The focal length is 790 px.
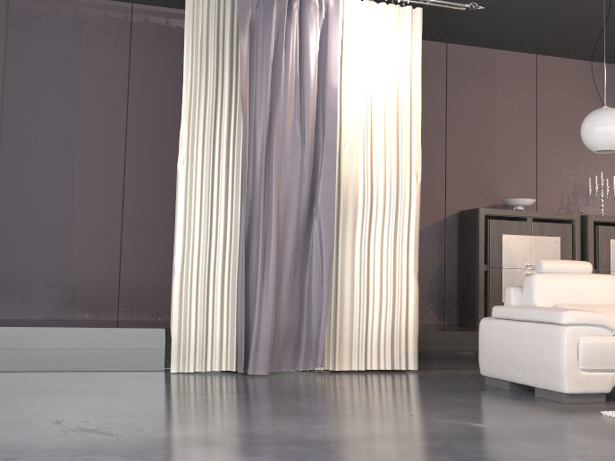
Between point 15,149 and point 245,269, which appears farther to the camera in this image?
point 15,149

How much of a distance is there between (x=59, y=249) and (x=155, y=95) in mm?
1532

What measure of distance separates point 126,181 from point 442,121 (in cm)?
304

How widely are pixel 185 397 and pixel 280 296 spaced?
1.42 meters

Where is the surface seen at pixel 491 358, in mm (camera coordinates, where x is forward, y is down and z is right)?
(5267, 843, 1207)

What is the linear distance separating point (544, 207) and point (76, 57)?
4643 mm

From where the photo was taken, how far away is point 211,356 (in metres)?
5.57

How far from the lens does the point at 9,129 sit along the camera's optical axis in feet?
20.8

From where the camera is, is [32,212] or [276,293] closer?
[276,293]

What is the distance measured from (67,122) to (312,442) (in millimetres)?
4203

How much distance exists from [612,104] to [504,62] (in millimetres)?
1309

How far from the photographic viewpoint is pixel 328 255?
5.72 m

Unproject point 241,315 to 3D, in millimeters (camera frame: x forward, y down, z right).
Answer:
(5551, 598, -461)

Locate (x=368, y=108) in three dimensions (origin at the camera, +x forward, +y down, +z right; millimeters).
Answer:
(6058, -935, 468)

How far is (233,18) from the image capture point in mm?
5788

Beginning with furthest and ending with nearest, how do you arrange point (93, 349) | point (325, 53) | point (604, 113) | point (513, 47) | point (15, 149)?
point (513, 47) > point (15, 149) > point (325, 53) > point (93, 349) > point (604, 113)

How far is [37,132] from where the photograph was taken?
21.0 ft

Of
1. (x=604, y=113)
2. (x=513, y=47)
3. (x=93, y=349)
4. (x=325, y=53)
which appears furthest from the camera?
(x=513, y=47)

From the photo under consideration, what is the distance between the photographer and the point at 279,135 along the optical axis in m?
5.65

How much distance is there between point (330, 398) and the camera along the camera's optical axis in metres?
4.52

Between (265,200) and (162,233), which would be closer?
(265,200)

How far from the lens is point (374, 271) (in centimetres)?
603

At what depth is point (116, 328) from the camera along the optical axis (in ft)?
18.1
